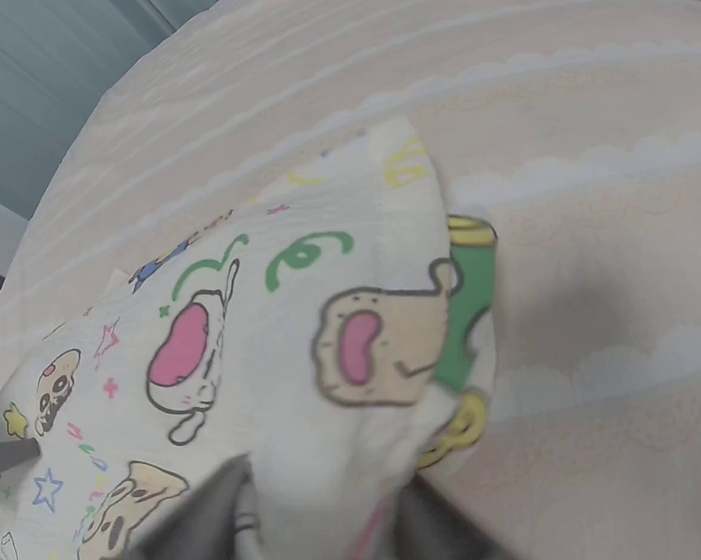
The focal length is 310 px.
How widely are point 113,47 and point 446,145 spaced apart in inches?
62.67

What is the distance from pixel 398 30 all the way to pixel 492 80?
0.110m

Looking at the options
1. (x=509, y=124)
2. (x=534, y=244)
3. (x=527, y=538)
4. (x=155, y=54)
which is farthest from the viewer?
(x=155, y=54)

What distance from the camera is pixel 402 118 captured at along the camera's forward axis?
155 mm

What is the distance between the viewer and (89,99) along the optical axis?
104.4 centimetres

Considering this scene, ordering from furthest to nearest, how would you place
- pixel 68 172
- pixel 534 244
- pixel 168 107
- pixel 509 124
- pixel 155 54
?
pixel 155 54, pixel 68 172, pixel 168 107, pixel 509 124, pixel 534 244

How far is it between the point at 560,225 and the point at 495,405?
2.70 inches

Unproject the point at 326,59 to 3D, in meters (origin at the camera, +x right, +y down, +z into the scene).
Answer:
(-0.014, -0.177, 0.220)

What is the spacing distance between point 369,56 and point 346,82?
0.033 metres

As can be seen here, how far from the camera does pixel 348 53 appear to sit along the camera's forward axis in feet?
0.696

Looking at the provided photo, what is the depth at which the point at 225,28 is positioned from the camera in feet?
1.443

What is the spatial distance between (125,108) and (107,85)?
0.998 m

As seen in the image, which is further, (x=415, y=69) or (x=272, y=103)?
(x=272, y=103)

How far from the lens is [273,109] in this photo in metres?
0.213

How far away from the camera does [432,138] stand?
143 mm

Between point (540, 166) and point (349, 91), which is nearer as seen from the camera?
point (540, 166)

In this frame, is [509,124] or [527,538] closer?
[527,538]

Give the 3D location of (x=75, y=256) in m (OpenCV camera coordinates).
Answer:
(-0.302, -0.031, 0.263)

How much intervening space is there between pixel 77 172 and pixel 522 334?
2.399 feet

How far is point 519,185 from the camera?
0.117 m

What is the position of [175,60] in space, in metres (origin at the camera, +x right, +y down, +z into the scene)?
(-0.333, -0.450, 0.488)

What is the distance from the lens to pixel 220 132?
0.231 metres

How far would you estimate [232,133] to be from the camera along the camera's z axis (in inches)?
8.69
